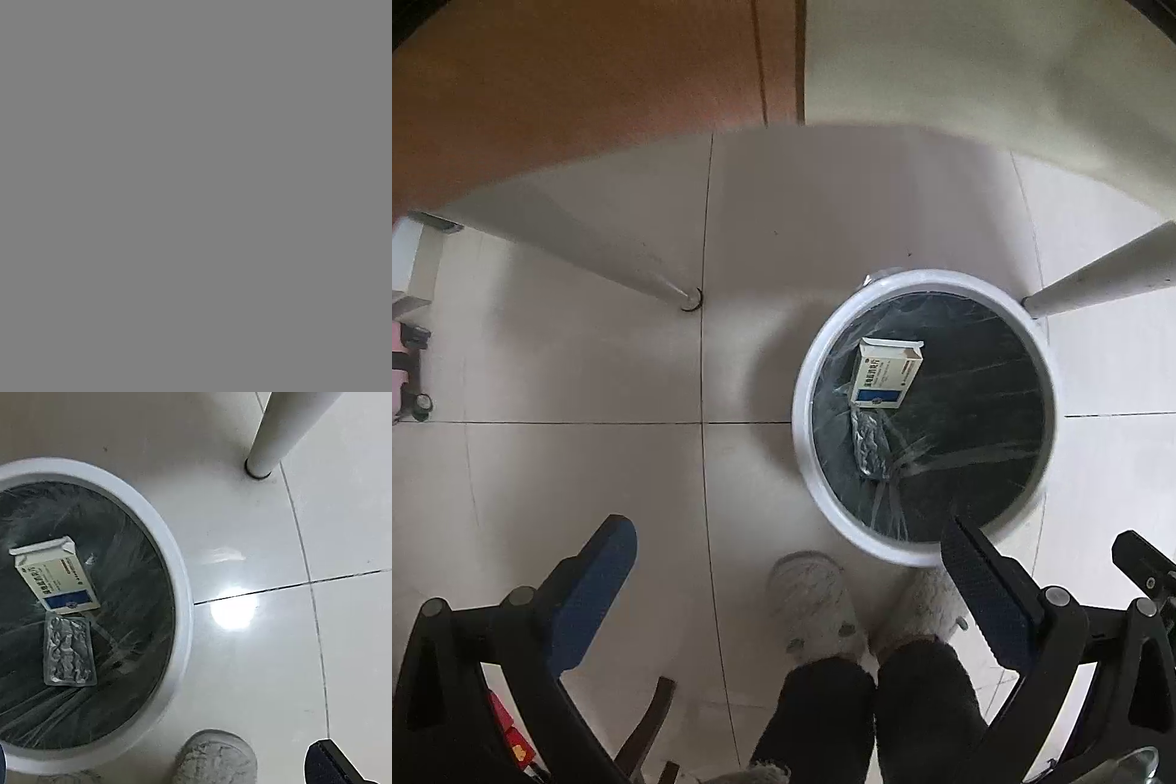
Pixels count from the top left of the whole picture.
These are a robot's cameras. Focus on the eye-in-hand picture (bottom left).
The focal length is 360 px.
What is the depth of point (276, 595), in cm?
49.8
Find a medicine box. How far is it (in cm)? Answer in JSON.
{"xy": [58, 580], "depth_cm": 41.7}
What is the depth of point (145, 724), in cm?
25.8
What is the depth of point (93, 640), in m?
0.48
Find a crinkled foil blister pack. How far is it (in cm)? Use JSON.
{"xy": [69, 652], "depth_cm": 45.3}
